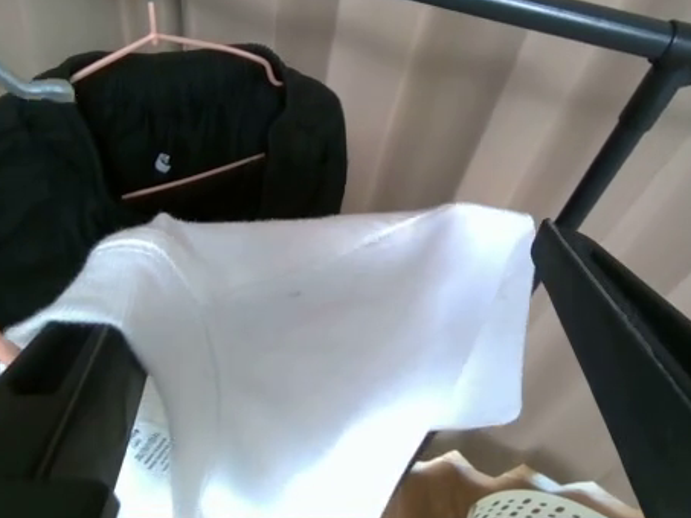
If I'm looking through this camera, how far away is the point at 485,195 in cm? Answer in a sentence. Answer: Relative to the camera, the point at 485,195 sits at a depth of 68.5 cm.
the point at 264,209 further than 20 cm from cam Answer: yes
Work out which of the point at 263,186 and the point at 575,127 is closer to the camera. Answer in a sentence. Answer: Of the point at 263,186 and the point at 575,127, nearest the camera position is the point at 263,186.
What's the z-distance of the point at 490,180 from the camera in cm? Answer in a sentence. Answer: Seen from the camera, the point at 490,180 lies at a depth of 66.9 cm.
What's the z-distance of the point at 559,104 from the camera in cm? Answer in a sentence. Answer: From the lens, the point at 559,104 is about 57.8 cm away.
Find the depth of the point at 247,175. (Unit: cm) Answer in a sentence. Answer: Looking through the camera, the point at 247,175 is about 49.4 cm away.
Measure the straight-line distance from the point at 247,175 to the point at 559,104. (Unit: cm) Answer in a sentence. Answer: The segment joining the point at 247,175 and the point at 559,104 has a length of 36.9 cm.
